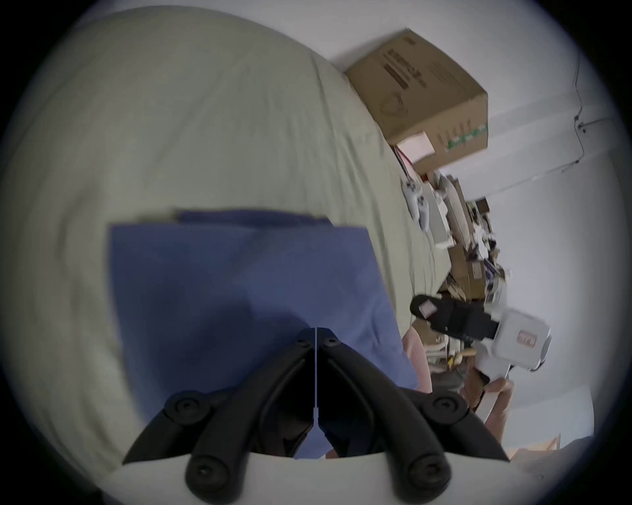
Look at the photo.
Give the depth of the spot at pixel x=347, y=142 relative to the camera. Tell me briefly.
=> In this image, the depth of the spot at pixel x=347, y=142 is roughly 33.9 cm.
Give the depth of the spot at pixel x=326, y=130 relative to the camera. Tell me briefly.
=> In this image, the depth of the spot at pixel x=326, y=130 is roughly 29.6 cm.
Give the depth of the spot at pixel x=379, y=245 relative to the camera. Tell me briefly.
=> In this image, the depth of the spot at pixel x=379, y=245 is roughly 30.0 cm.
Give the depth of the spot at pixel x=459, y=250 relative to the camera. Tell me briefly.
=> In this image, the depth of the spot at pixel x=459, y=250 is roughly 123.6 cm.
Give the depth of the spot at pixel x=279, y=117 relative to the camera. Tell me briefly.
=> In this image, the depth of the spot at pixel x=279, y=117 is roughly 22.0 cm.
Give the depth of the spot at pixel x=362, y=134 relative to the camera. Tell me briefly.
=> In this image, the depth of the spot at pixel x=362, y=134 is roughly 42.8 cm.
